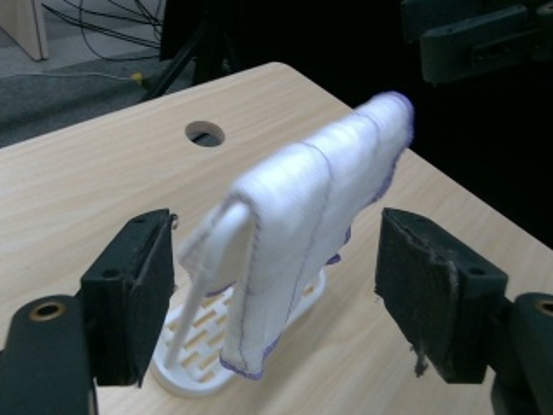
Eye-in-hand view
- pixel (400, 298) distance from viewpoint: 96 millimetres
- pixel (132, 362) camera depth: 67 millimetres
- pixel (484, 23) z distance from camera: 164 millimetres
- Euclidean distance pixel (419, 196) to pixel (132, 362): 480 millimetres
